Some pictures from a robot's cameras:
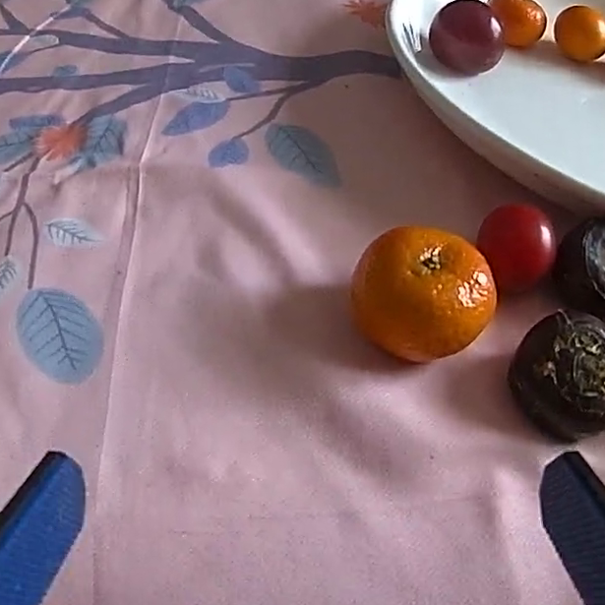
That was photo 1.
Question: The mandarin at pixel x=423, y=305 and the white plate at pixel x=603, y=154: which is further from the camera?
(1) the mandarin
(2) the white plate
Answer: (2) the white plate

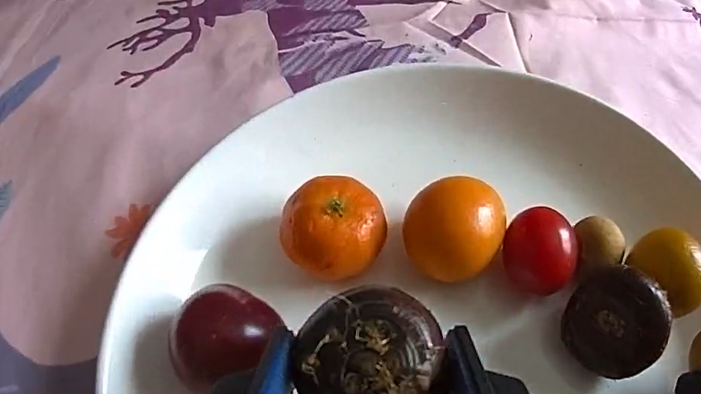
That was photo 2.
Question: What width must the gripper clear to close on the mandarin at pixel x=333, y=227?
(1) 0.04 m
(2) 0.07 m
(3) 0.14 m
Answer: (1) 0.04 m

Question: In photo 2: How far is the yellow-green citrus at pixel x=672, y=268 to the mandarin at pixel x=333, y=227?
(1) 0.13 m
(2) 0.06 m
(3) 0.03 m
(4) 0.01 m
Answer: (1) 0.13 m

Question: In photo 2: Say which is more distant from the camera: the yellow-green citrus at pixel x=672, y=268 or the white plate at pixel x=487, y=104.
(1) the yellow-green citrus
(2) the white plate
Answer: (2) the white plate

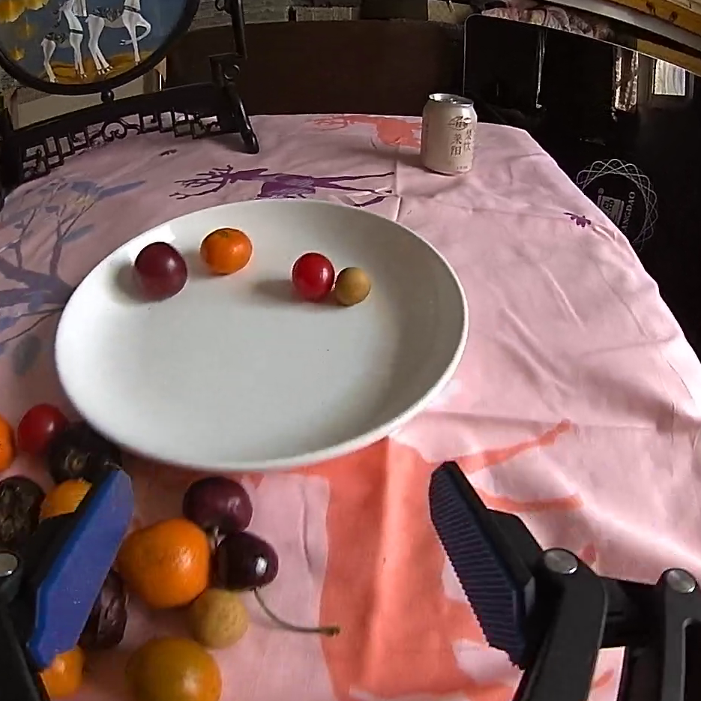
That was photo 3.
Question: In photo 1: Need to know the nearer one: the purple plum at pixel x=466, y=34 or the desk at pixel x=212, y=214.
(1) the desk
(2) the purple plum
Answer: (1) the desk

